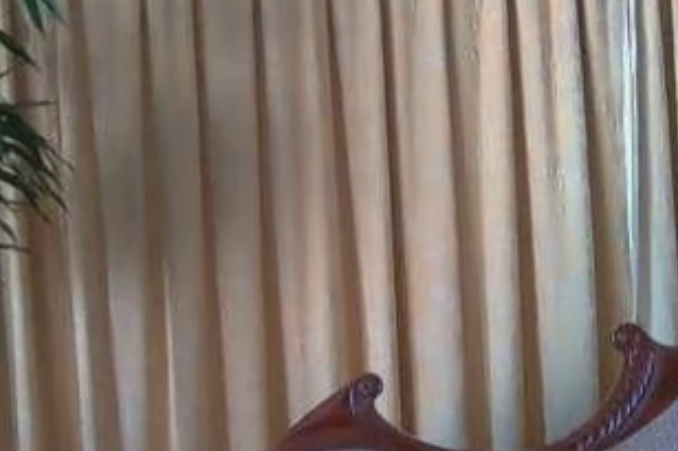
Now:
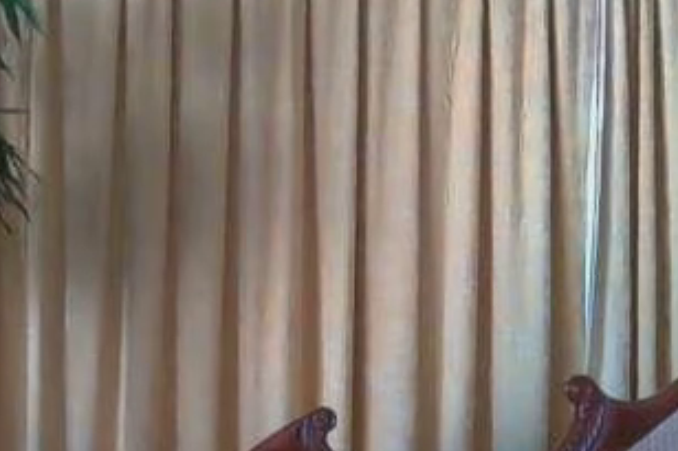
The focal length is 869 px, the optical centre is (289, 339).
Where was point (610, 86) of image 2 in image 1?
[642, 26]
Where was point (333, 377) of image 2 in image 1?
[378, 342]
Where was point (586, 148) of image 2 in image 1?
[621, 91]
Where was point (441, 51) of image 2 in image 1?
[465, 6]
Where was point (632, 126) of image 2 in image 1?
[668, 65]
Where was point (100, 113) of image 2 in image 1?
[127, 98]
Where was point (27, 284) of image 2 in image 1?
[70, 274]
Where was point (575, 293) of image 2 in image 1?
[619, 241]
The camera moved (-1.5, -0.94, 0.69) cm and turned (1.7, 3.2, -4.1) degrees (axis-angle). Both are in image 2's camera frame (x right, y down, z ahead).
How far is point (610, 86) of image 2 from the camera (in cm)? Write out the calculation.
In image 1: (642, 26)
Lens distortion: small
With the camera's turn undone = (642, 26) rotated by (-1.7, -3.2, 4.1) degrees = (603, 85)
Parallax in x = 603 - 610 = -7 px, too small to triangulate
Depth ~ 234.8 cm
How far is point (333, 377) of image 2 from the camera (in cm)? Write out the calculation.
In image 1: (378, 342)
Lens distortion: small
With the camera's turn undone = (378, 342) rotated by (-1.7, -3.2, 4.1) degrees = (328, 372)
Parallax in x = 328 - 333 = -5 px, too small to triangulate
Depth ~ 241.1 cm
